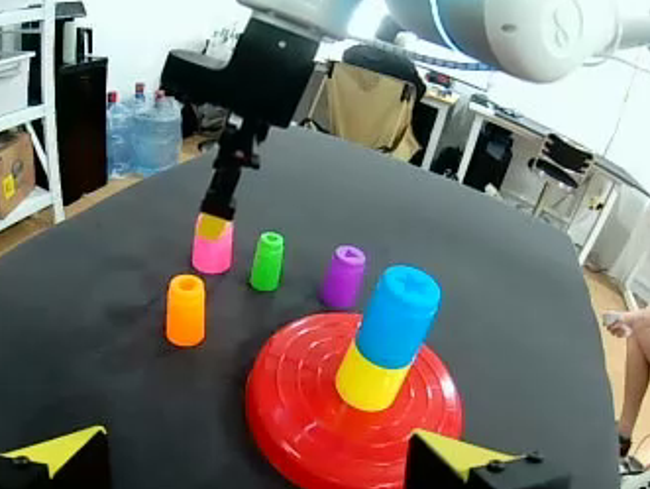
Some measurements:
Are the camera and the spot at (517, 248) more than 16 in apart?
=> yes
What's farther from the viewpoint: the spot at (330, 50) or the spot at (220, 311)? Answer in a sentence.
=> The spot at (330, 50) is farther.
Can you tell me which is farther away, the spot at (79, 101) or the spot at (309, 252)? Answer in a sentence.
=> The spot at (79, 101) is deeper.
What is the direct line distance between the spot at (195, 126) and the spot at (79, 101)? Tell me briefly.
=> Looks like 43.8 in.
